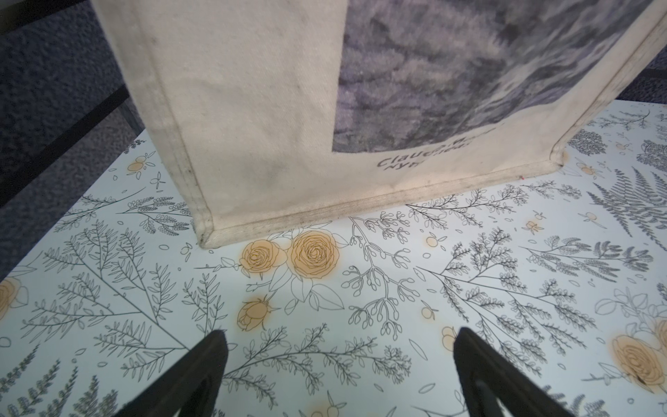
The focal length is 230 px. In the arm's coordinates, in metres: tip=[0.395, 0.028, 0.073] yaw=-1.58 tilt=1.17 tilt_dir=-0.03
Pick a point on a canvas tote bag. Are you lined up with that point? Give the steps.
Canvas tote bag: at (252, 108)
Where the gripper would land if lowered vertically: (333, 365)
Gap right in the image ~ -0.043 m
Gap up in the image ~ 0.086 m
Image right, in the arm's axes = (cos(yaw), sin(yaw)) = (cos(-1.58), sin(-1.58)) = (-0.009, -1.000)
Image up, in the arm's axes = (-sin(yaw), cos(yaw)) = (1.000, -0.009)
Move = gap right * image right + gap up * image up = -0.043 * (-0.009, -1.000) + 0.086 * (1.000, -0.009) = (0.086, 0.042) m
Goal = tip + move = (0.395, 0.028) + (0.086, 0.042) = (0.481, 0.070) m
Length of the move = sqrt(0.086**2 + 0.042**2) = 0.096 m
Lined up (within 0.02 m)? 0.096 >= 0.02, so no
